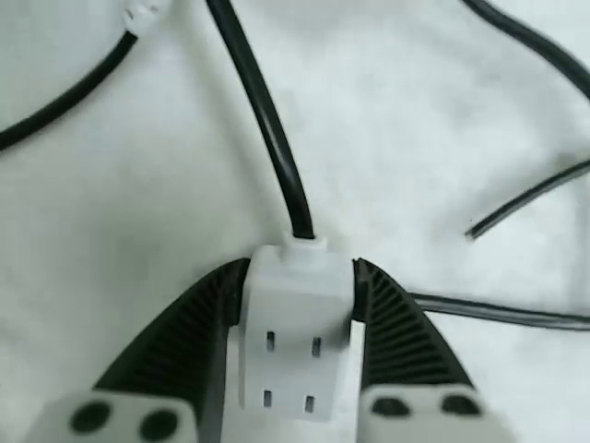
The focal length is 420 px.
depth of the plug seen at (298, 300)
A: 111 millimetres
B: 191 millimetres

A: 111 millimetres

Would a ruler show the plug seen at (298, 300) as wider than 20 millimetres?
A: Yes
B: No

A: Yes

